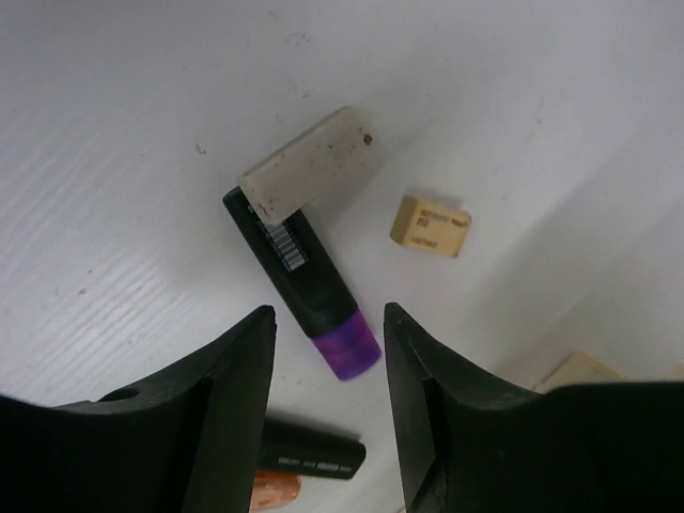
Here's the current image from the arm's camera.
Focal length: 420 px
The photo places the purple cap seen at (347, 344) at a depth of 19 centimeters.
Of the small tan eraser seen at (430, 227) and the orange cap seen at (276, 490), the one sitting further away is the orange cap.
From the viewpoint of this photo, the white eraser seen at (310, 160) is 16 centimeters away.
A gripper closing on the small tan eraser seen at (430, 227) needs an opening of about 2 centimeters.
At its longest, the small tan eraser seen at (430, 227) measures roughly 4 centimeters.
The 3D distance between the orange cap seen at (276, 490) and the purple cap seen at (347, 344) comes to 9 centimeters.
